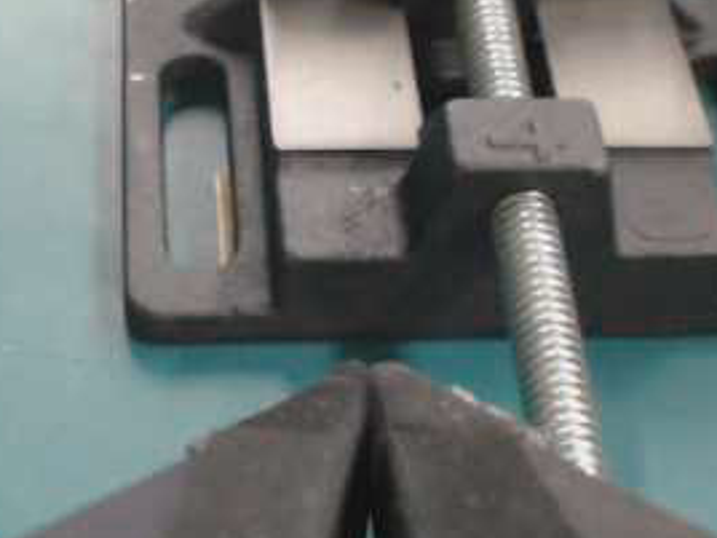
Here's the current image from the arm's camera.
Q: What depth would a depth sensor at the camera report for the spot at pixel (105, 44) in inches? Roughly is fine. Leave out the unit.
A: 17
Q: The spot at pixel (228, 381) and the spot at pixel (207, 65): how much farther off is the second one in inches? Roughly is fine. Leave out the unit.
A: 2
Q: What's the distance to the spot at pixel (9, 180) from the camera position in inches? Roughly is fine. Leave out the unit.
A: 16
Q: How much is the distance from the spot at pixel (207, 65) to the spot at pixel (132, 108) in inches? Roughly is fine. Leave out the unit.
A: 1
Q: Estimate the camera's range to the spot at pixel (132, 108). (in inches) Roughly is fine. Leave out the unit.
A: 16
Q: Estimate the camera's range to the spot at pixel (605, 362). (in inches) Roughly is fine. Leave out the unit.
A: 15
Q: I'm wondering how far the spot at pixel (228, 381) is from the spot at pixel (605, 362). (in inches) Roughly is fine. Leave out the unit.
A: 3
